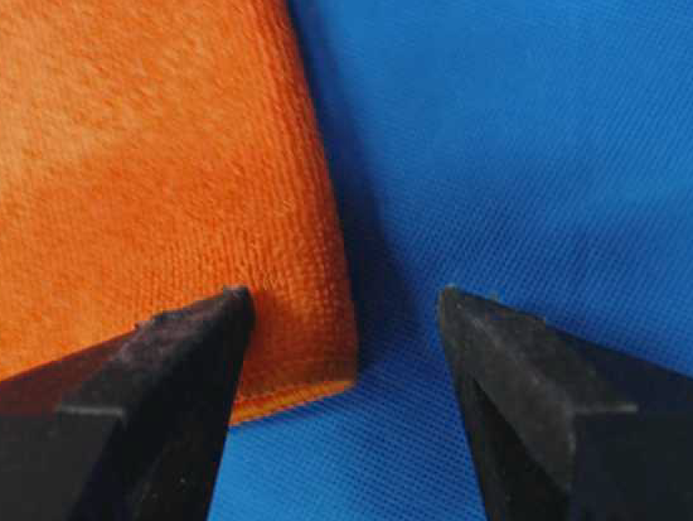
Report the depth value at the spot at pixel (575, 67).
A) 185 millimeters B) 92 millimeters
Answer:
A) 185 millimeters
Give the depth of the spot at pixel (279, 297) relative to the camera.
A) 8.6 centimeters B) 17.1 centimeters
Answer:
B) 17.1 centimeters
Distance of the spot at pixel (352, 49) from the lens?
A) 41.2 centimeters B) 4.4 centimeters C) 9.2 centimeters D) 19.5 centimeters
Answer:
D) 19.5 centimeters
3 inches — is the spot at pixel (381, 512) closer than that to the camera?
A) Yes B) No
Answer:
B) No
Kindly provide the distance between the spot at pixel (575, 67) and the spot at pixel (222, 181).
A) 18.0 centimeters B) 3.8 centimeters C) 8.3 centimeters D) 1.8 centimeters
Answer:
C) 8.3 centimeters
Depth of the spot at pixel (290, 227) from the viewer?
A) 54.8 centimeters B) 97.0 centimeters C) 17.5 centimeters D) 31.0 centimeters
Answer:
C) 17.5 centimeters
